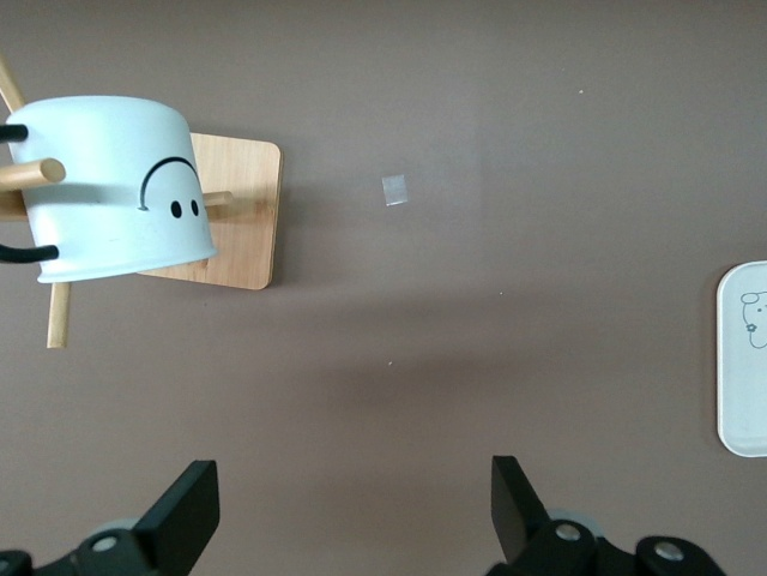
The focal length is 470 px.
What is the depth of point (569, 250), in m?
0.502
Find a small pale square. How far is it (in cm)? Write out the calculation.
Pixel: (393, 191)
Edge pixels: (392, 175), (398, 204)
Size in pixels = √((398 − 392)² + (204 − 175)²) = 30 px
True size ≈ 3.1 cm
Depth = focal length × true size ÷ size in pixels = 470 × 3.1 ÷ 30 = 48.6 cm
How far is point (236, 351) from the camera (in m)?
0.540
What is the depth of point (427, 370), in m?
0.530
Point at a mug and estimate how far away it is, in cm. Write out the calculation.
Pixel: (115, 186)
Edge pixels: (89, 96), (129, 273)
Size in pixels = √((129 − 89)² + (273 − 96)²) = 181 px
True size ≈ 8.8 cm
Depth = focal length × true size ÷ size in pixels = 470 × 8.8 ÷ 181 = 22.9 cm
